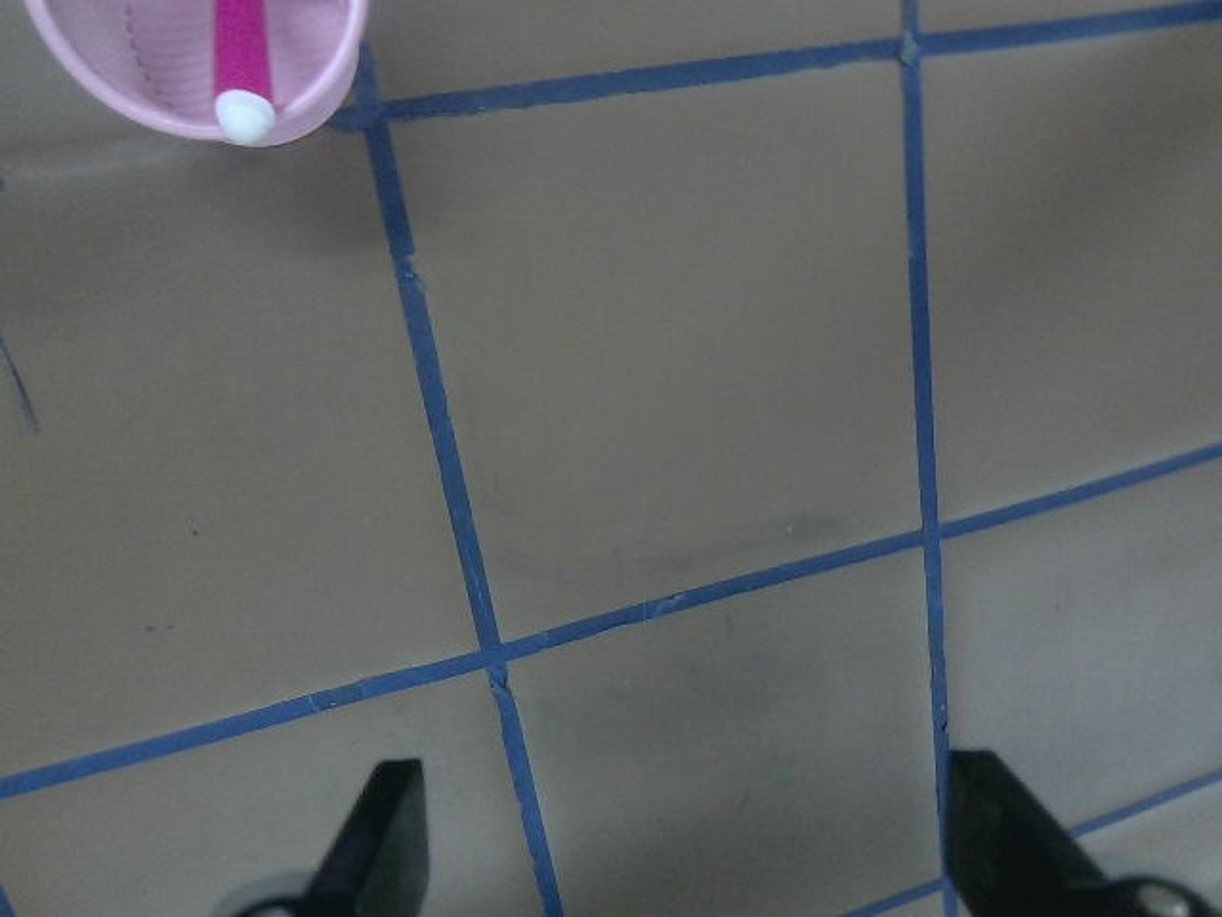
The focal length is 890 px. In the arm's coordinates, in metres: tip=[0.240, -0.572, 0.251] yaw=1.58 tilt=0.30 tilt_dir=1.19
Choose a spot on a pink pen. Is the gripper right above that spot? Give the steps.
Pink pen: at (243, 65)
Going straight down, the gripper lands at: (486, 467)
Gap right in the image ≈ -0.075 m
Gap up in the image ≈ 0.147 m
Image right, in the arm's axes = (cos(yaw), sin(yaw)) = (cos(1.58), sin(1.58)) = (-0.009, 1.000)
Image up, in the arm's axes = (-sin(yaw), cos(yaw)) = (-1.000, -0.009)
Move = gap right * image right + gap up * image up = -0.075 * (-0.009, 1.000) + 0.147 * (-1.000, -0.009) = (-0.146, -0.076) m
New position = tip + move = (0.240, -0.572) + (-0.146, -0.076) = (0.094, -0.648) m
Length of the move = sqrt((-0.146)^2 + (-0.076)^2) = 0.165 m
Lined up (within 0.02 m)? 0.165 >= 0.02, so no
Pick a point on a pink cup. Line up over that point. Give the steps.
Pink cup: at (138, 52)
Going straight down, the gripper lands at: (486, 467)
Gap right in the image ≈ -0.120 m
Gap up in the image ≈ 0.169 m
Image right, in the arm's axes = (cos(yaw), sin(yaw)) = (cos(1.58), sin(1.58)) = (-0.009, 1.000)
Image up, in the arm's axes = (-sin(yaw), cos(yaw)) = (-1.000, -0.009)
Move = gap right * image right + gap up * image up = -0.120 * (-0.009, 1.000) + 0.169 * (-1.000, -0.009) = (-0.168, -0.122) m
New position = tip + move = (0.240, -0.572) + (-0.168, -0.122) = (0.072, -0.694) m
Length of the move = sqrt((-0.168)^2 + (-0.122)^2) = 0.208 m
Lined up to begin with (within 0.02 m)? 0.208 >= 0.02, so no
